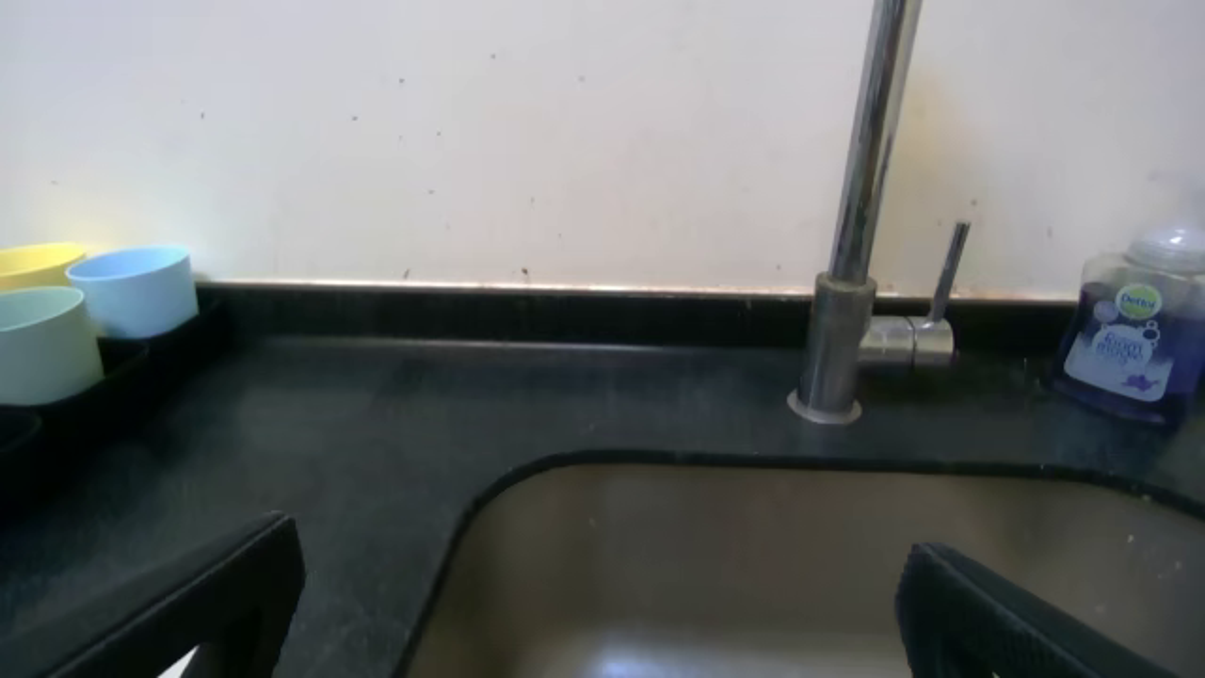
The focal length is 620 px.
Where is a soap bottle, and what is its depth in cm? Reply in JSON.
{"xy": [1132, 351], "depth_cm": 45.0}
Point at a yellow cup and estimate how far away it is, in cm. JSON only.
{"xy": [34, 264], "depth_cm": 48.7}
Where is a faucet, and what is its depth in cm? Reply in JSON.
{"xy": [855, 339], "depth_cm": 42.7}
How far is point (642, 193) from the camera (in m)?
0.505
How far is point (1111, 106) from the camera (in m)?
0.464
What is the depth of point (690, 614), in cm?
40.6
